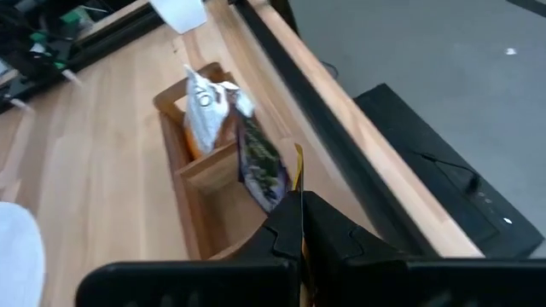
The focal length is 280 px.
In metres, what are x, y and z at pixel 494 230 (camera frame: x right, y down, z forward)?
(0.357, 0.127, 0.453)

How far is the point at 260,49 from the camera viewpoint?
0.35 meters

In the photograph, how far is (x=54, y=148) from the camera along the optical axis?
14.92 inches

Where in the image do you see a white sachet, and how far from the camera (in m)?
(202, 107), 0.212 m

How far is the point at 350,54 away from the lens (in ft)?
5.12

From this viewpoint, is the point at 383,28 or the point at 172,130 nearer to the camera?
the point at 172,130

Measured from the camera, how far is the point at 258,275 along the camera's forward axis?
1.35 inches

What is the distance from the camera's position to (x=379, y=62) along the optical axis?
1.45m

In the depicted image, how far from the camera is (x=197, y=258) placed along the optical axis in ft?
0.54

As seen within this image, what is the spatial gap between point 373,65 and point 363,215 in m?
1.43

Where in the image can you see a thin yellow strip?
(298,170)

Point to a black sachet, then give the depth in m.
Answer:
(259, 166), 0.180 m

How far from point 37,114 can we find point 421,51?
1.54 metres

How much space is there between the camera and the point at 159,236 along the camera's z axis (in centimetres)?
24.1

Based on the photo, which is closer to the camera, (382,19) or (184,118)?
(184,118)

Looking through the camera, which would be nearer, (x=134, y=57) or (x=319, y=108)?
(x=319, y=108)

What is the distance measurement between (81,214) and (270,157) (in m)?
0.24

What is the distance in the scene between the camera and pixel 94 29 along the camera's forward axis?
1.885ft

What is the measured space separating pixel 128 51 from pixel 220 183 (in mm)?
381

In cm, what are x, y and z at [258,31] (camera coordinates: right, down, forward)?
(-2.6, -16.0, 35.9)
